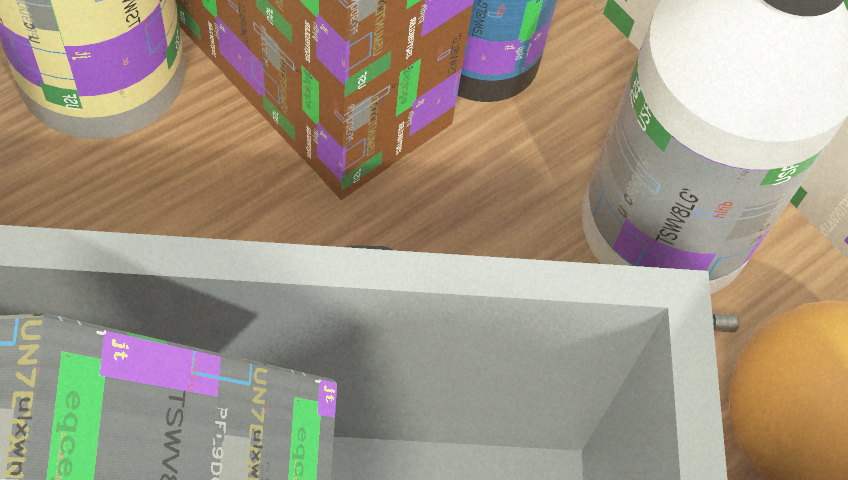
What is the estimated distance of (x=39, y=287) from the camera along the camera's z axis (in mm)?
314

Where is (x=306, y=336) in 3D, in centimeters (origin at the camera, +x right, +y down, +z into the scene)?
(-3.3, 2.7, 33.7)

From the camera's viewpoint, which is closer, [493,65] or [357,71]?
[357,71]

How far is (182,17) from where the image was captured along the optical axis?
1.581 ft

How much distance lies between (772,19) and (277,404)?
0.602 ft

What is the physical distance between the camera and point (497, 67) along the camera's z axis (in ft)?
1.528

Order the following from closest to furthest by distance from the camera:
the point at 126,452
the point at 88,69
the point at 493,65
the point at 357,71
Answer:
the point at 126,452 < the point at 357,71 < the point at 88,69 < the point at 493,65

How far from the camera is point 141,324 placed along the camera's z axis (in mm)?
333

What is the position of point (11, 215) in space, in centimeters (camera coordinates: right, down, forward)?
(-15.4, -0.9, 44.5)

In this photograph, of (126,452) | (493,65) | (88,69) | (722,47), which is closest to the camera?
(126,452)

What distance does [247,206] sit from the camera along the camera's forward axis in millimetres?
455

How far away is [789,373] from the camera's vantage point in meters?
0.377

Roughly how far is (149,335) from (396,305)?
2.95 inches

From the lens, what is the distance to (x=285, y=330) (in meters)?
0.334

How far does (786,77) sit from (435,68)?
0.133 m

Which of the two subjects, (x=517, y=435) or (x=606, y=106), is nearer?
(x=517, y=435)

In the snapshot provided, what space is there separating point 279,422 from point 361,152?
20.1 cm

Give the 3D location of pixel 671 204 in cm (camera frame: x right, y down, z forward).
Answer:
(8.2, -1.2, 39.6)

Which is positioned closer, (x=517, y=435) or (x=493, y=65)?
(x=517, y=435)

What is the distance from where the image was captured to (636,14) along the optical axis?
3.247 ft

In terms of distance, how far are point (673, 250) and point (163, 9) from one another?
0.201 m

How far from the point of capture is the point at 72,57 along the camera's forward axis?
41.8cm

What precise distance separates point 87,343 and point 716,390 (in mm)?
166
